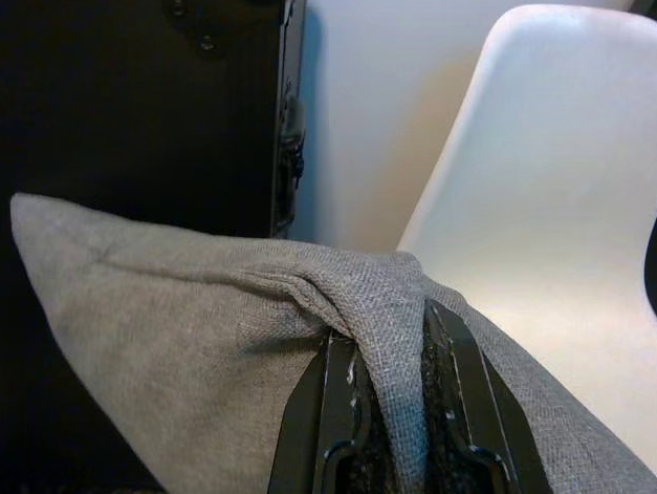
Prompt: what is distance between the spot at (446, 476) and the spot at (322, 25)
(in metres) Digits only.
Response: 0.586

Prompt: The spot at (218, 74) vs the spot at (124, 245): how much deeper into the scene is the first, in metres? Digits only.
Response: 0.047

Prompt: quick check: the spot at (532, 67) or the spot at (446, 476) closer to cam?
Response: spot at (446, 476)

Prompt: What is the distance between the camera and the spot at (322, 25), in metres? Digits only.
Response: 0.559

Prompt: Range to the spot at (118, 423), in metres? Digits only.
Response: 0.160

Prompt: Quick one: depth of the spot at (250, 295), in metres? Digits only.
Response: 0.120

Prompt: Any idea how far the spot at (118, 423) is from the spot at (218, 74), in metres? Digits only.
Response: 0.178

